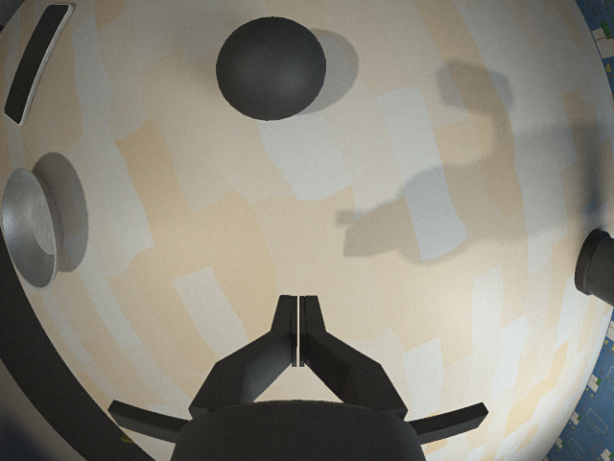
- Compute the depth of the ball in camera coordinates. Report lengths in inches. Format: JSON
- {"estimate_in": 4}
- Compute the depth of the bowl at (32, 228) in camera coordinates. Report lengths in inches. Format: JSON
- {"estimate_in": 7}
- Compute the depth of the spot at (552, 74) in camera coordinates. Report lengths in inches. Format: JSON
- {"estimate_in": 6}
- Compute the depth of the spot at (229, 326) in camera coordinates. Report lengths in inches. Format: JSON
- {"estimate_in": 8}
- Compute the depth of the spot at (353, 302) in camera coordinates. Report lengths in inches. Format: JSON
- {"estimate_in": 8}
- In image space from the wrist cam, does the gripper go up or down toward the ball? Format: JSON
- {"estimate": "up"}
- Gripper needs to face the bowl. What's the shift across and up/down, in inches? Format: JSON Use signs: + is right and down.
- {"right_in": -13, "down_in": -1}
